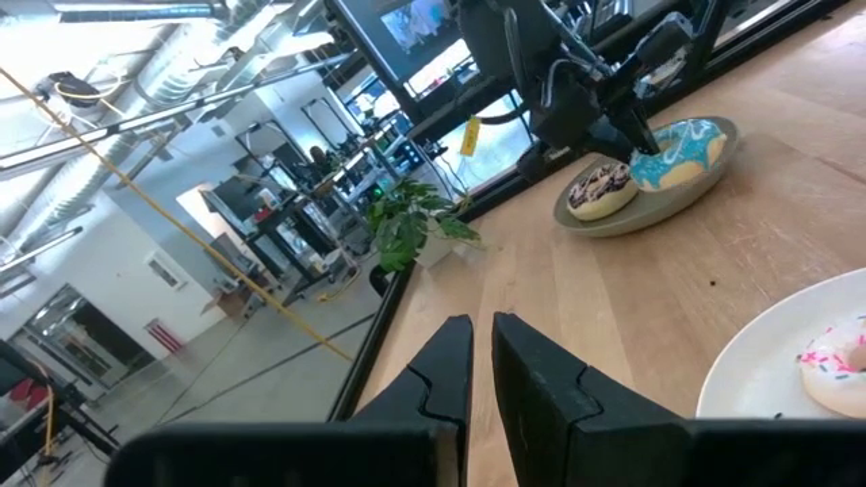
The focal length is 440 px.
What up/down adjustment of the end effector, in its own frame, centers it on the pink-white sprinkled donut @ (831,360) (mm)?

The up/down move of the end effector in its own frame that lines it up with the pink-white sprinkled donut @ (831,360) is 63 millimetres down.

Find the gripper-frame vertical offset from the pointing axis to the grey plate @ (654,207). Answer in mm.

The TCP, moving up or down in the gripper frame to center on the grey plate @ (654,207), needs to go 44 millimetres down.

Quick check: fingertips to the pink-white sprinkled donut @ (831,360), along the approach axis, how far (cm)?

Ignoring sideways offset, the pink-white sprinkled donut @ (831,360) is ahead of the fingertips along the tool axis by 7.7 centimetres.

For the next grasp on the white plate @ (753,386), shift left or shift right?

The white plate @ (753,386) lies to the gripper's right.

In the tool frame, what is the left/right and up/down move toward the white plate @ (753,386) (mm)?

The in-plane displacement from the gripper axis to the white plate @ (753,386) amounts to 155 millimetres right and 90 millimetres down.

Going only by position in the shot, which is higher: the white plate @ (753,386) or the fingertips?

In the shot, the fingertips appear higher than the white plate @ (753,386).

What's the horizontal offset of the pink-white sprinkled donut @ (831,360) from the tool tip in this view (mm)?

The side-to-side move that centers the gripper on the pink-white sprinkled donut @ (831,360) is 174 millimetres right.

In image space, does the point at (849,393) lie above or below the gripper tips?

In the photo, the point at (849,393) is below the gripper tips.

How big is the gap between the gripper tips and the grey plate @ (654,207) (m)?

Measured at the fingertips, my distance to the grey plate @ (654,207) is 0.341 metres.

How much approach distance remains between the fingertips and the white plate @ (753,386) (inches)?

Moving straight along its axis, the tool tip reaches the level of the white plate @ (753,386) after 3.6 inches.

